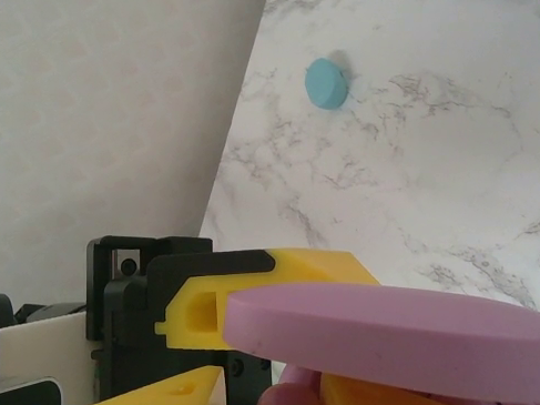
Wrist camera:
(1) Which of the raised lid or the teal disc would a wiper moving upward from the image's bottom border reach sooner?
a) the teal disc b) the raised lid
Solution: b
(2) Scanning this photo from bottom to top, which of the teal disc or the raised lid do you reach last?
a) the raised lid b) the teal disc
Solution: b
(3) Sliding the raised lid straight sideways out of the frame, which way is the shorter trip, left or right?
a) left b) right
Solution: b
